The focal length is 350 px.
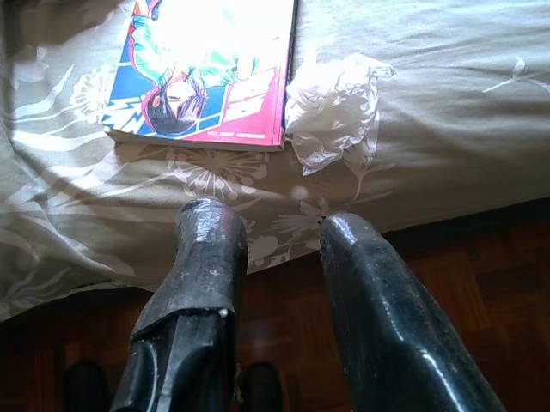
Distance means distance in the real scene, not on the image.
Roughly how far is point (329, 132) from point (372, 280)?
23.9 centimetres

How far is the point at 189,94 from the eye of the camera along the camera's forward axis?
0.957ft

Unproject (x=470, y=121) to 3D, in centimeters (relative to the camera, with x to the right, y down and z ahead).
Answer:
(17.8, -7.3, 29.8)

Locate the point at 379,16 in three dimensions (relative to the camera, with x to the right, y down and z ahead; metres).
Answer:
(0.101, -0.171, 0.309)

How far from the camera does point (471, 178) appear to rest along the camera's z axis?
334 mm

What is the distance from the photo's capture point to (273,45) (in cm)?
29.7

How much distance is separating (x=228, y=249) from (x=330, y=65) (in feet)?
0.88

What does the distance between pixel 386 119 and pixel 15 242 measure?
338mm

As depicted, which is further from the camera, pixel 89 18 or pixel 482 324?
pixel 482 324

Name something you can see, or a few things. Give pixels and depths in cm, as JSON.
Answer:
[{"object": "crumpled white tissue", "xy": [333, 112], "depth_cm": 29.0}, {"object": "bright comic book", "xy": [206, 69], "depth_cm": 29.7}]

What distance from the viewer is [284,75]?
0.951 ft

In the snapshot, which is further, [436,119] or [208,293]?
[436,119]

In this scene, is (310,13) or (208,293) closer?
(208,293)

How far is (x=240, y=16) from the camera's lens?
30.7cm

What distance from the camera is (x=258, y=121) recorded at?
282 mm

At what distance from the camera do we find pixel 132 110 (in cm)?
28.9

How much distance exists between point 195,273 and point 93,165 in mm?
272

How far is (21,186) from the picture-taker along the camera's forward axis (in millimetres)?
292
